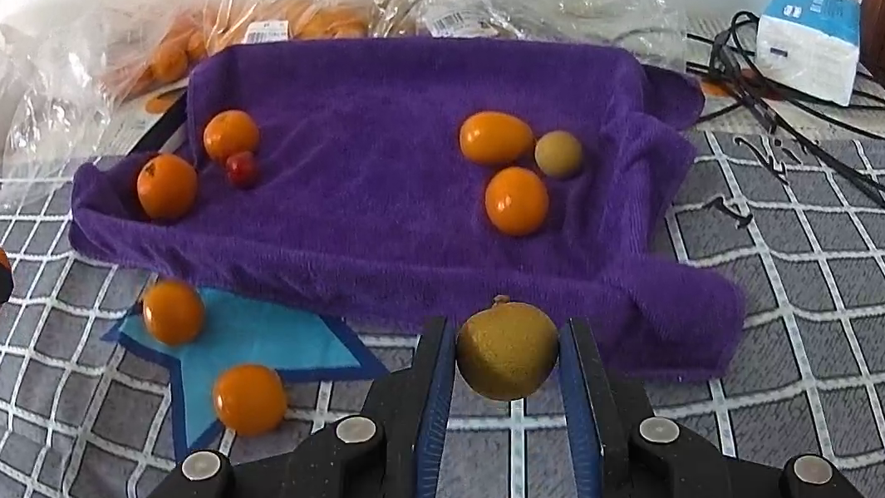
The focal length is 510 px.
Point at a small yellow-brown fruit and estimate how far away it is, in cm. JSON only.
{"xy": [507, 353], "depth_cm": 11.4}
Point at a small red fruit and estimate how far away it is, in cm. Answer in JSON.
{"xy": [241, 169], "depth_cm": 28.7}
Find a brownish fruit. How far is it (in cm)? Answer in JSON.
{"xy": [558, 154], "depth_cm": 28.1}
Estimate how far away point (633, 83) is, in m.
0.31
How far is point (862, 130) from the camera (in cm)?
32.7
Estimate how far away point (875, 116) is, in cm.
35.5
